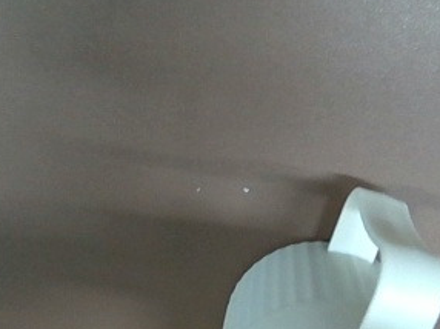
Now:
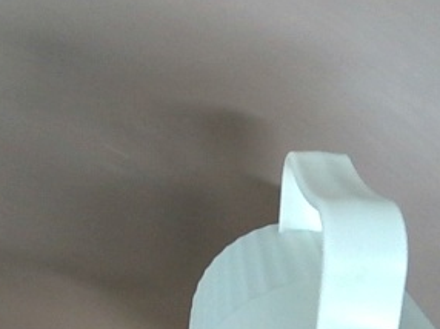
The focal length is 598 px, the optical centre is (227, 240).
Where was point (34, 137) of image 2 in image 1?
out of view
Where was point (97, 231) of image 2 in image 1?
out of view
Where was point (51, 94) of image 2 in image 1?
out of view
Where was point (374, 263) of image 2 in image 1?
moved
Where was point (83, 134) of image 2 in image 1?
out of view
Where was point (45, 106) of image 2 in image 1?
out of view
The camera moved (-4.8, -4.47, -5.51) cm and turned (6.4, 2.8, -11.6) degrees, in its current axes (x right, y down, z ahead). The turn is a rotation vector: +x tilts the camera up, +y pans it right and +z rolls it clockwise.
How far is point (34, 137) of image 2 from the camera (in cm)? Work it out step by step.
In image 1: out of view, so can't triangulate
Depth by eye ≈ 27.4 cm
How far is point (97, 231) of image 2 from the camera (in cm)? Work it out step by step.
In image 1: out of view, so can't triangulate
Depth by eye ≈ 28.3 cm
